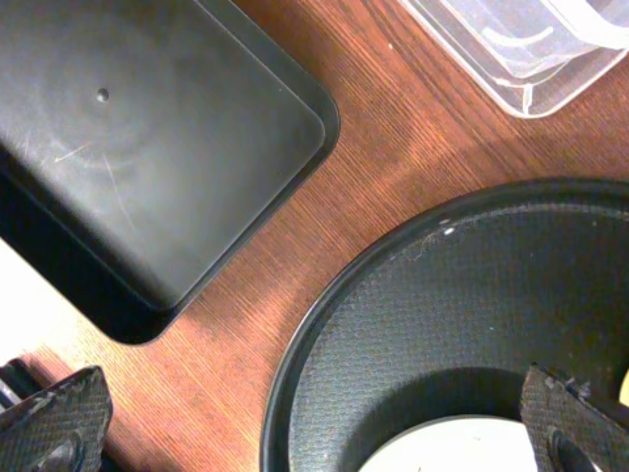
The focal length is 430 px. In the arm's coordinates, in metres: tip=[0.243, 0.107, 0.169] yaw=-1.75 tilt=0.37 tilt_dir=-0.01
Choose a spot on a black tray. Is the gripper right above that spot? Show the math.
Black tray: at (552, 270)
Where the gripper would land: (337, 265)
Gap right in the image ~ 0.134 m
Gap up in the image ~ -0.001 m
Image right, in the arm's axes = (cos(yaw), sin(yaw)) = (cos(-1.75), sin(-1.75)) = (-0.178, -0.984)
Image up, in the arm's axes = (-sin(yaw), cos(yaw)) = (0.984, -0.178)
Move = gap right * image right + gap up * image up = 0.134 * (-0.178, -0.984) + (-0.001) * (0.984, -0.178) = (-0.025, -0.132) m
Goal = tip + move = (0.243, 0.107) + (-0.025, -0.132) = (0.218, -0.025) m
Length of the move = sqrt((-0.025)**2 + (-0.132)**2) = 0.134 m
Lined up (within 0.02 m)? 0.134 >= 0.02, so no
